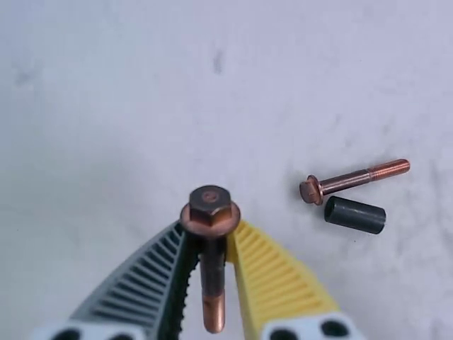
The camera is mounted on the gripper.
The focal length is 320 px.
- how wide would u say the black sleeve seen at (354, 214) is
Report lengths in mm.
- Side to side, the width of the black sleeve seen at (354, 214) is about 18 millimetres.
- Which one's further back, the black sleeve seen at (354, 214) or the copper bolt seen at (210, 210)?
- Ranking the black sleeve seen at (354, 214) and the copper bolt seen at (210, 210) by depth, the farther comes out as the black sleeve.
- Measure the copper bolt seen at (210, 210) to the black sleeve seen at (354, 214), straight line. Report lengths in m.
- Taking depth into account, the copper bolt seen at (210, 210) and the black sleeve seen at (354, 214) are 0.131 metres apart.
